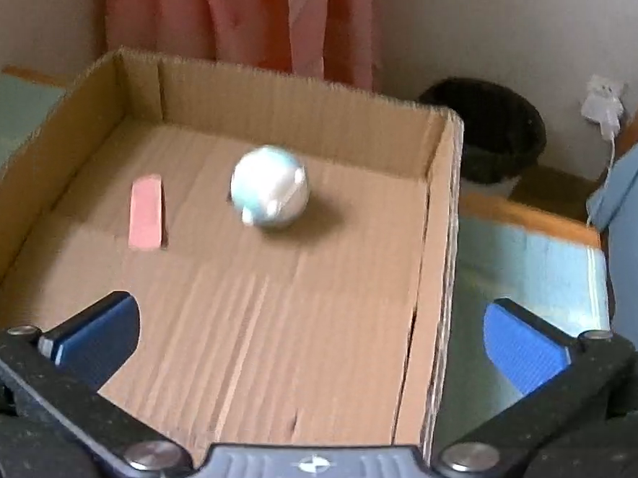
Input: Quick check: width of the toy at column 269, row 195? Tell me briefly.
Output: 1.9 inches, roughly.
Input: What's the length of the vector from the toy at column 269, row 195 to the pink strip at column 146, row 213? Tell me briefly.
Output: Estimated: 3.4 inches.
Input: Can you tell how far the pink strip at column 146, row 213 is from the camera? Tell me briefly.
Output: Around 13.3 inches.
